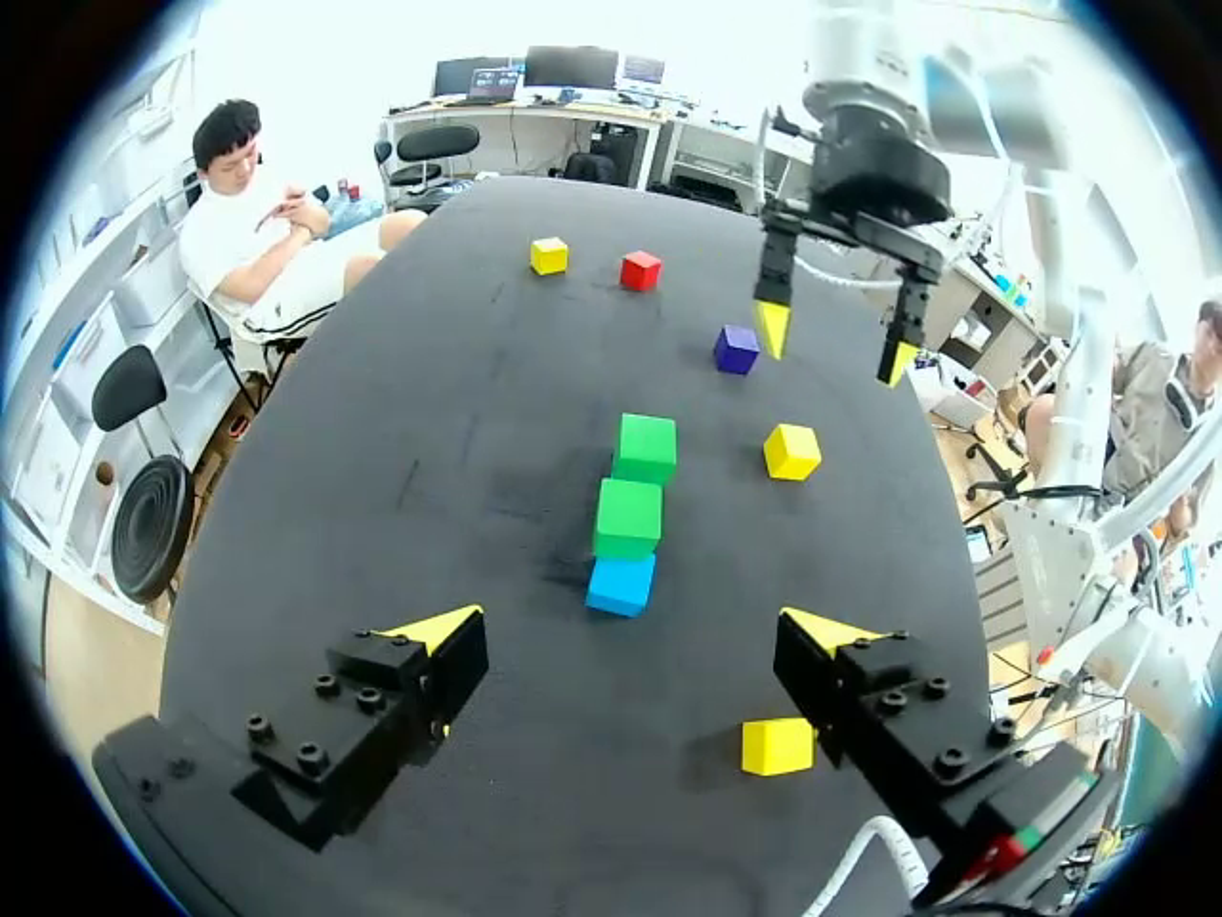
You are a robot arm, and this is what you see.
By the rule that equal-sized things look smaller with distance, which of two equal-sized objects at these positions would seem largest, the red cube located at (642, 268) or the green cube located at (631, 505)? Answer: the green cube
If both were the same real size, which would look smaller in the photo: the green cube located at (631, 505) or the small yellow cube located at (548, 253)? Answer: the small yellow cube
